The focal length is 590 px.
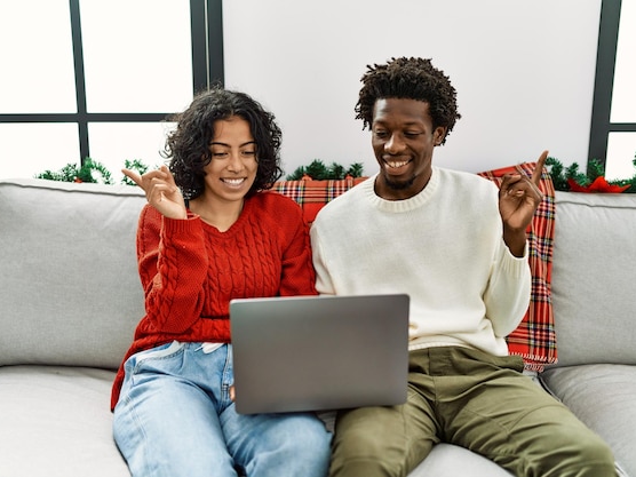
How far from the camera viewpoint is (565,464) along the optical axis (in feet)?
3.36

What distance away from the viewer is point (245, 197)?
145 centimetres

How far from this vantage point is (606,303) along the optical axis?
1544mm

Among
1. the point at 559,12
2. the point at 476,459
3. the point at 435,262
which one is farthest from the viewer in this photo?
the point at 559,12

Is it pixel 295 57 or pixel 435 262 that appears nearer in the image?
pixel 435 262

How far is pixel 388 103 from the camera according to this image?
131 cm

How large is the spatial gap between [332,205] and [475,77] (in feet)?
2.22

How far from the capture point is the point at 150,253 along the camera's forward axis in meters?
1.32

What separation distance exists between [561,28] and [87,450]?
1.67 m

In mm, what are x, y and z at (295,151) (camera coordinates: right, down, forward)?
(-69, -269, 1839)

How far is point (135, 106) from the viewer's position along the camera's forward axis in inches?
75.5

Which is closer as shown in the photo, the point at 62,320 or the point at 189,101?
the point at 62,320

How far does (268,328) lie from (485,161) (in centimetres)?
110

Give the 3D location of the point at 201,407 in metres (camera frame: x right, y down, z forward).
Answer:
(-0.23, 0.34, 1.18)

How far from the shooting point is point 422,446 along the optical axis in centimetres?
113

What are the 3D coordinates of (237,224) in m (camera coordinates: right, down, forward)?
(-0.19, -0.03, 1.37)

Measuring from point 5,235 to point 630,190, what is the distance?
5.80 ft

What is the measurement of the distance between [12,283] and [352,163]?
1.01 meters

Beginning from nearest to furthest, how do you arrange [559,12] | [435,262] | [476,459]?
[476,459] < [435,262] < [559,12]

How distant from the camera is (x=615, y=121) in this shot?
189 centimetres

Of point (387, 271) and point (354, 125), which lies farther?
point (354, 125)

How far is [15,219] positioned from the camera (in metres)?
1.55

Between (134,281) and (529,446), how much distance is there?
1.00 meters
